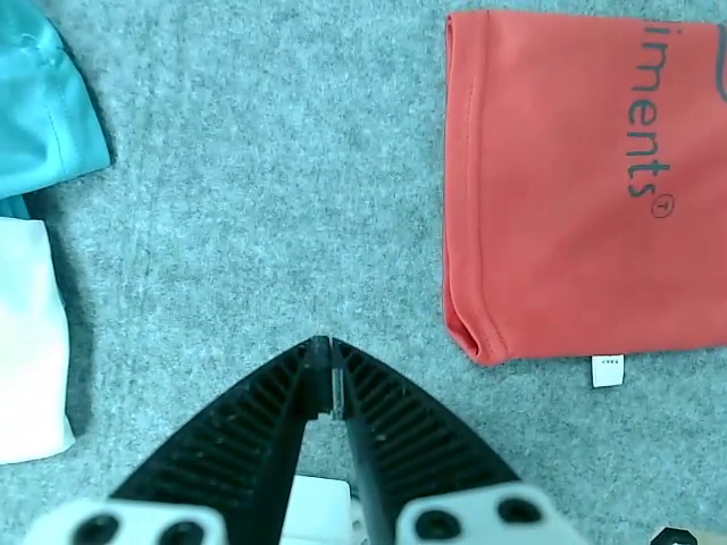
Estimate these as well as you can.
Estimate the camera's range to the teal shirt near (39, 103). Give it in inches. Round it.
8 inches
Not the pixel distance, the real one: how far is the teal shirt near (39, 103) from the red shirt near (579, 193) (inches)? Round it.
9 inches
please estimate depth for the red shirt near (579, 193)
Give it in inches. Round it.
9 inches
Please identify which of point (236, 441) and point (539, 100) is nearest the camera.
point (236, 441)
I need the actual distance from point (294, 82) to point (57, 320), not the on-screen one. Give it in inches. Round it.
6 inches
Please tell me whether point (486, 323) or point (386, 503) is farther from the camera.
point (486, 323)
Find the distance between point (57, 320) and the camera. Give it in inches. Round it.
9 inches
